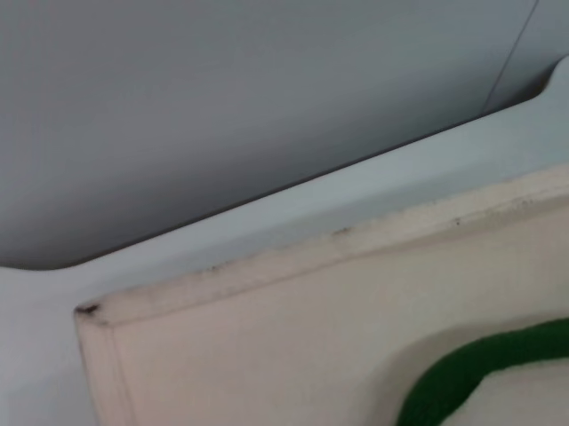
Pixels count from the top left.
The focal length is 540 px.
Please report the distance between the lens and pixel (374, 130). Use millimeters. 348 millimetres
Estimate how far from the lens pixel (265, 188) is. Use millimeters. 345 millimetres
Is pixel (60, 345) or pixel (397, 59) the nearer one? pixel (60, 345)
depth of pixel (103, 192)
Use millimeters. 271 millimetres
